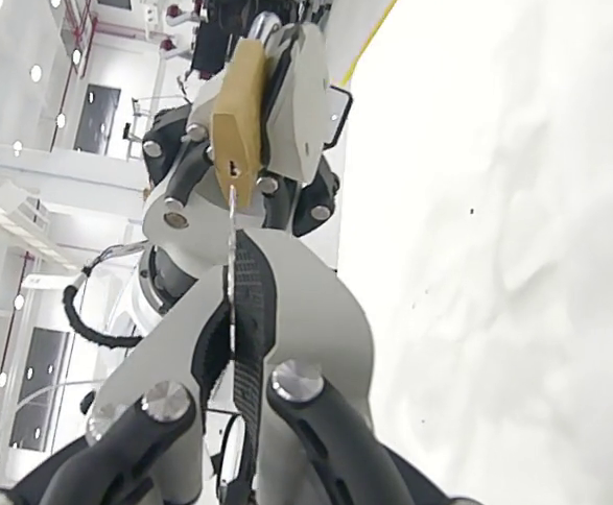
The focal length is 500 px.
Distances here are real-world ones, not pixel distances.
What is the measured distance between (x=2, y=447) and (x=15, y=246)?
2732mm

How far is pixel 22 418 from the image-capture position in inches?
242.21

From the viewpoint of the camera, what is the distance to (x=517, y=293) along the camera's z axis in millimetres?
315

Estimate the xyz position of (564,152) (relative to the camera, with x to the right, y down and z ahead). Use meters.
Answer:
(0.141, -0.054, 0.295)

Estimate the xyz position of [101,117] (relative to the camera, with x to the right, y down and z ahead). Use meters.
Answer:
(-2.661, -1.868, 6.525)

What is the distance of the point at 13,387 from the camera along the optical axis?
6.171 meters

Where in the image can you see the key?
(231,242)

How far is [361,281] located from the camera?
550mm

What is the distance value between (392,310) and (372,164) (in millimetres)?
178

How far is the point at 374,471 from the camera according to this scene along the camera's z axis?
74mm

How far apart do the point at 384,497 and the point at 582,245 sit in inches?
9.52

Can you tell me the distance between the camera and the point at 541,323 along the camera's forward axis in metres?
0.292

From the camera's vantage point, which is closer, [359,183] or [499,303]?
[499,303]

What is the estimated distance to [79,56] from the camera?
21.499 feet

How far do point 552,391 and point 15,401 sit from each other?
733.7 centimetres

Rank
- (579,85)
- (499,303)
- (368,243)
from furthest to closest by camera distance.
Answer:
1. (368,243)
2. (499,303)
3. (579,85)

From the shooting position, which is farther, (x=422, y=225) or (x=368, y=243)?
(x=368, y=243)

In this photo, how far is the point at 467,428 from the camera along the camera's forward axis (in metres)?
0.340
